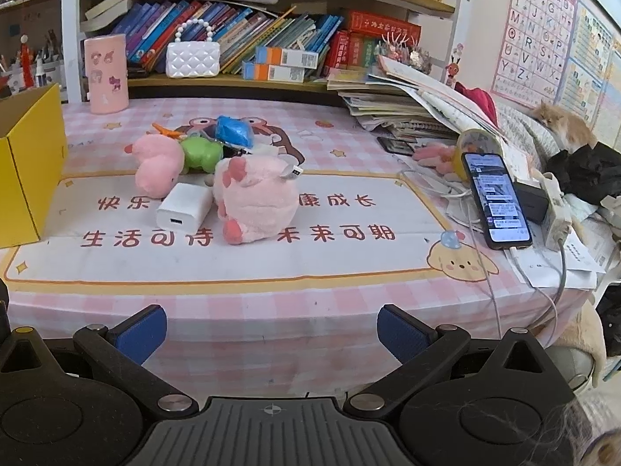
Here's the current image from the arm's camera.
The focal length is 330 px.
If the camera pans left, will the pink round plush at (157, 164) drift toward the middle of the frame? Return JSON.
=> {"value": "yes"}
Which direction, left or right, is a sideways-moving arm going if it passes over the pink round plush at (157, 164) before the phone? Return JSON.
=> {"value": "right"}
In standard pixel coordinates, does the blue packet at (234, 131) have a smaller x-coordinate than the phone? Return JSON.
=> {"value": "yes"}
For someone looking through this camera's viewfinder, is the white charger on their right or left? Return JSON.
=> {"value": "left"}
